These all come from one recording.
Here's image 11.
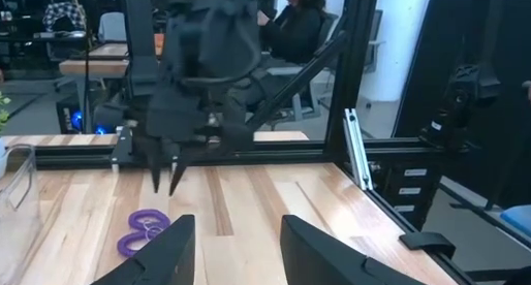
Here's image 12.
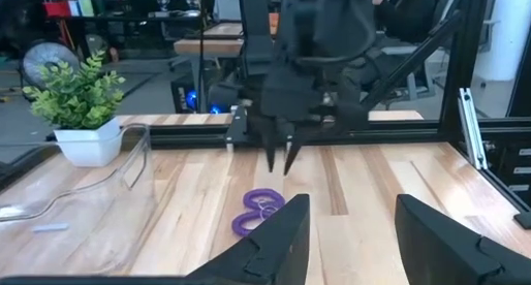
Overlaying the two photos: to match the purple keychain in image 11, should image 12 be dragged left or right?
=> Left.
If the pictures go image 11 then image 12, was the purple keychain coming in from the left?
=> Yes.
